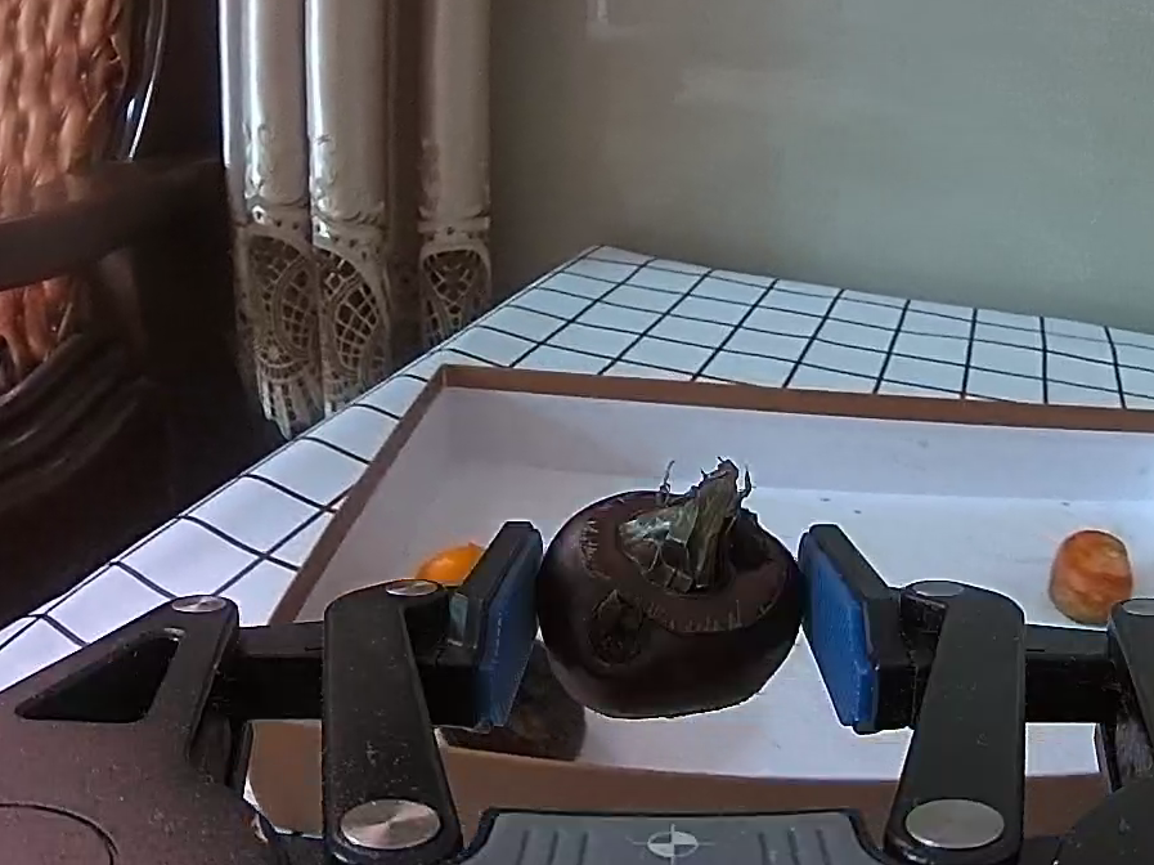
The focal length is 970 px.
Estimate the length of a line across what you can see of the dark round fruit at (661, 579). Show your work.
Physical span ~ 3.4 cm
Opposite edges: (634, 491), (703, 712)
Span in the image = sqrt((703 - 634)**2 + (712 - 491)**2) = 232 px
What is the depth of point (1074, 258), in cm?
64.6
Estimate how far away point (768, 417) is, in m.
0.403
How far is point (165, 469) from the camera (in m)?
0.735
